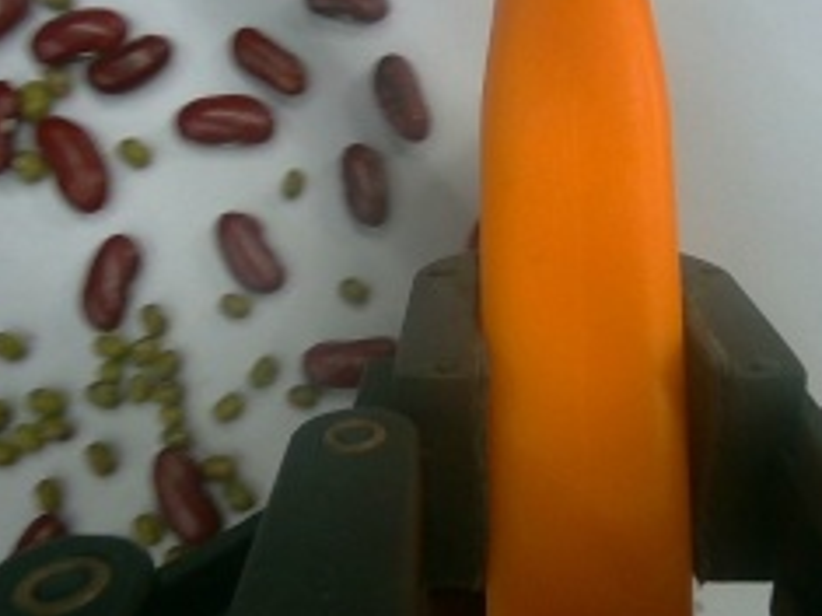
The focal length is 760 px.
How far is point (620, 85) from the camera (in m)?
0.075
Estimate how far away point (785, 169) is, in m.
0.167
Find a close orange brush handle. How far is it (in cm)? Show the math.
Position in the image: (578, 260)
Opposite edges: (484, 328), (680, 323)
Apparent size = √((680 − 484)² + (328 − 323)²) = 196 px
Real size ≈ 2.0 cm
Depth = focal length × real size / apparent size = 760 × 2.0 / 196 = 7.8 cm
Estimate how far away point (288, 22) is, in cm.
14.2
